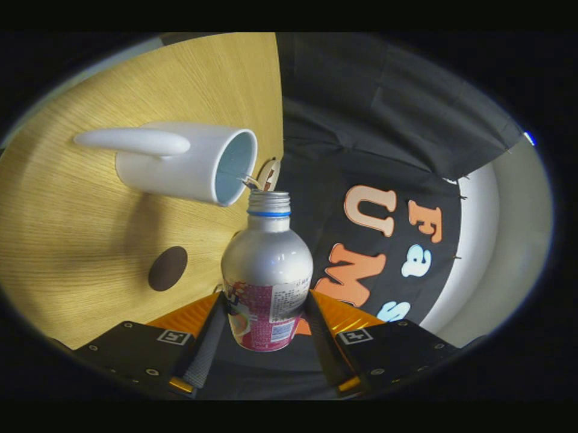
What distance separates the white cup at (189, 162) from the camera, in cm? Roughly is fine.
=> The camera is 9 cm from the white cup at (189, 162).
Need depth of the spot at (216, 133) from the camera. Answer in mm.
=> 91 mm from the camera.
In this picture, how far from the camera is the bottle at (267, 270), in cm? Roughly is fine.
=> It's about 10 cm away.
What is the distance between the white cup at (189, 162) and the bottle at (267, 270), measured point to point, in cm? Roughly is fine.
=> approx 8 cm
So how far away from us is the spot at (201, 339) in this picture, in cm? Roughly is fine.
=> It's roughly 7 cm from the lens.
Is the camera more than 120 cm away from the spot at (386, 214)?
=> no
